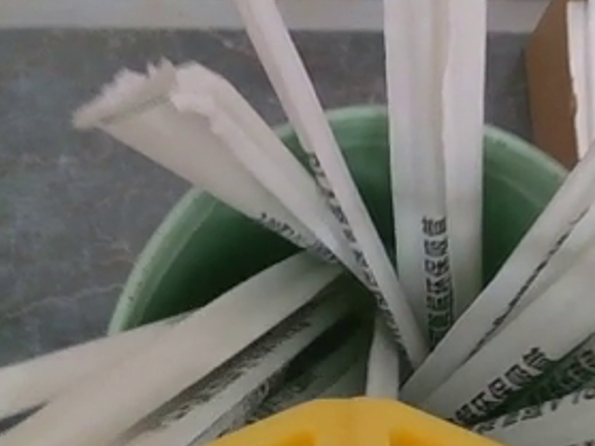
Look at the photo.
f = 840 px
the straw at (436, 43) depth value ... 0.137 metres
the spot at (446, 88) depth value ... 0.141 metres
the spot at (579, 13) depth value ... 0.299 metres
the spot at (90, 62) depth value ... 0.340 metres
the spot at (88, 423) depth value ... 0.140 metres
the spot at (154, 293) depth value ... 0.167 metres
